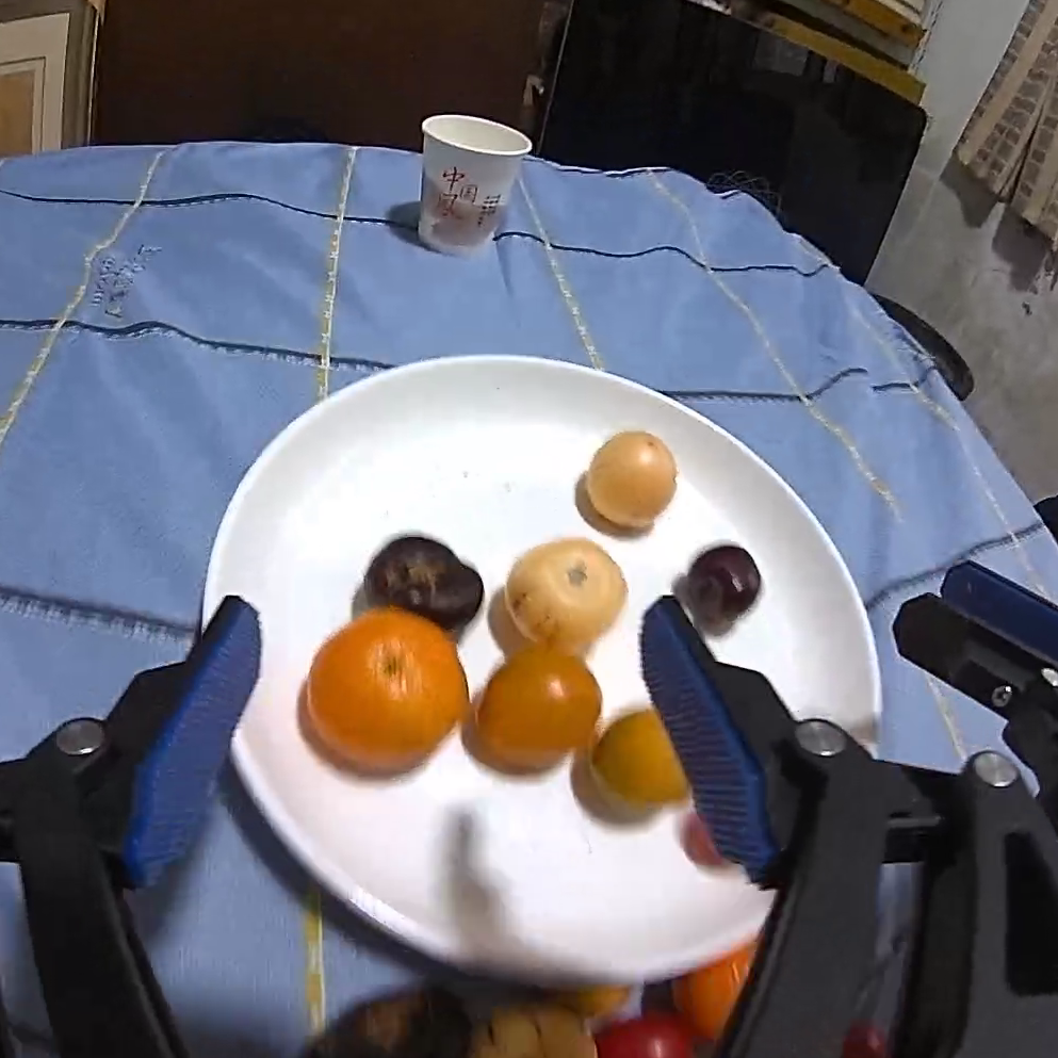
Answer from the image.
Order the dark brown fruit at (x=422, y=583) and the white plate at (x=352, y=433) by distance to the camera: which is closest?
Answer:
dark brown fruit
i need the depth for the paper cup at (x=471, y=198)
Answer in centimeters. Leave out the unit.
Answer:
40.3
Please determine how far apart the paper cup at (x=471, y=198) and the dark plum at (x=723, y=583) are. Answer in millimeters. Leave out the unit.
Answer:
286
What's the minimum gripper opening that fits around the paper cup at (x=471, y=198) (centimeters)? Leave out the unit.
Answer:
6.0
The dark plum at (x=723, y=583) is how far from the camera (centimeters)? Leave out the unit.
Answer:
23.7
